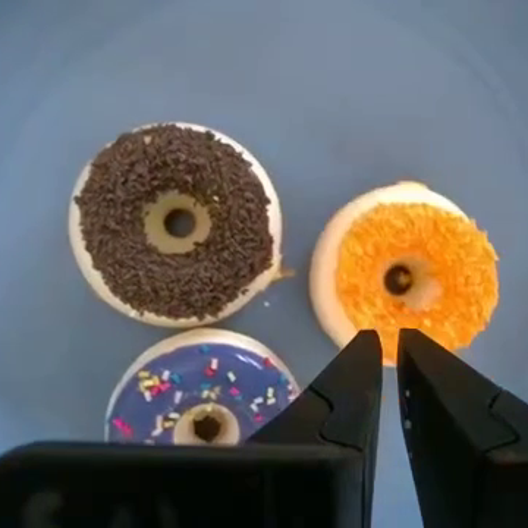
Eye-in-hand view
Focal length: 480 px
How wide is the chocolate donut at (175, 213), so I know how far to open the claw? Answer: 0.05 meters
How far off is the chocolate donut at (175, 213) from the blue plate at (459, 94)? Answer: 0.08 meters
What distance is the purple mini donut at (207, 383) from the camera at? Answer: 0.10 meters
